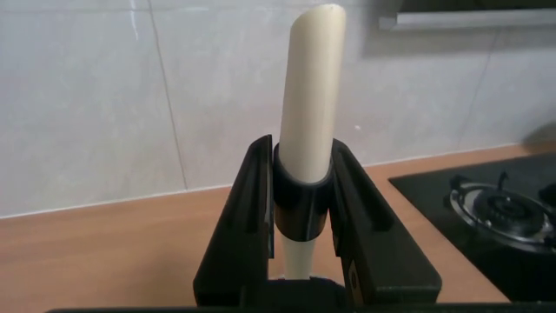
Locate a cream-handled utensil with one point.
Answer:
[311, 79]

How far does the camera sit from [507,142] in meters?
0.94

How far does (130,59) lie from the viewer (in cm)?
53.2

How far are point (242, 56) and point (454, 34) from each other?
1.753 ft

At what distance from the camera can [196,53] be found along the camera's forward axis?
1.831 feet

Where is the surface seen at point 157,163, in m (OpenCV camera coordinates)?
(-0.276, 0.007, 0.655)

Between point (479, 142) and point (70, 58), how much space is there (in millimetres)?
1132

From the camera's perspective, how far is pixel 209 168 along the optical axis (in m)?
0.70

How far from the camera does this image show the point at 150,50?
53.4 cm

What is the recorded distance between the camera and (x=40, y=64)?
497mm

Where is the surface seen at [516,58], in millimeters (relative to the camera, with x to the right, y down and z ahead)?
(674, -285, 785)

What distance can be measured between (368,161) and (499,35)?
0.46m

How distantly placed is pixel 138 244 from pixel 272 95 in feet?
1.35

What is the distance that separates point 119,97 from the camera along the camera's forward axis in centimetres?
56.0

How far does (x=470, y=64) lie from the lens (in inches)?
30.09

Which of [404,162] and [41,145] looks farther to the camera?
[404,162]

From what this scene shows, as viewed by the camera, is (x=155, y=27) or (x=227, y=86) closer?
(x=155, y=27)

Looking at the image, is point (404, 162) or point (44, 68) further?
point (404, 162)
